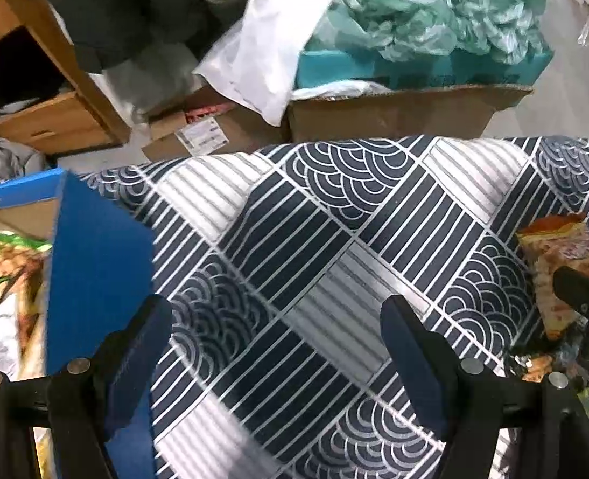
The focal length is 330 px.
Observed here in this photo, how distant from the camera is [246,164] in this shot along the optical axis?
0.772ft

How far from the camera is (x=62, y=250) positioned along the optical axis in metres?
0.136

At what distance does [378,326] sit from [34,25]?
0.681 meters

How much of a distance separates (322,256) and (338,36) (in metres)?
0.205

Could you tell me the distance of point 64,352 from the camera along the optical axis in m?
0.127

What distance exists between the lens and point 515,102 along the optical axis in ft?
1.195

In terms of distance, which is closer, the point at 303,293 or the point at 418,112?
the point at 303,293

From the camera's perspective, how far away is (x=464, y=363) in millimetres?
75

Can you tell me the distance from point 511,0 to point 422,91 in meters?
0.155

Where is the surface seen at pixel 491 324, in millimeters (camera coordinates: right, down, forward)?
(143, 64, 204)

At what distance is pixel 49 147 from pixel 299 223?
2.668ft

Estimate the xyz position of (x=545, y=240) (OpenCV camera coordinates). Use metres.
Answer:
(0.176, 0.005, 0.182)

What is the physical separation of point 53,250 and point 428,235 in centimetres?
23.0

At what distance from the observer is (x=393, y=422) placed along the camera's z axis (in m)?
0.187

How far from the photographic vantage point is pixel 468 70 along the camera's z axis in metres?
0.301

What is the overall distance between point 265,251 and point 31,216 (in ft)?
0.584

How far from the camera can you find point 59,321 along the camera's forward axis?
0.418 feet

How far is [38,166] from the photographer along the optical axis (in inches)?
25.80

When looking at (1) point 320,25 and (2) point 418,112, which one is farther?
(2) point 418,112

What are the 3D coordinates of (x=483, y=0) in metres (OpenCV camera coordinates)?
(0.195, -0.229, 0.222)

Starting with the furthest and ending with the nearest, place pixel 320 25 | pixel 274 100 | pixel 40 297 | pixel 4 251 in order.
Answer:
pixel 274 100 > pixel 320 25 > pixel 4 251 > pixel 40 297

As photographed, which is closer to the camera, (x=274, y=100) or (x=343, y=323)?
(x=343, y=323)

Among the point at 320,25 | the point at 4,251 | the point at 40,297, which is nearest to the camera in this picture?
the point at 40,297
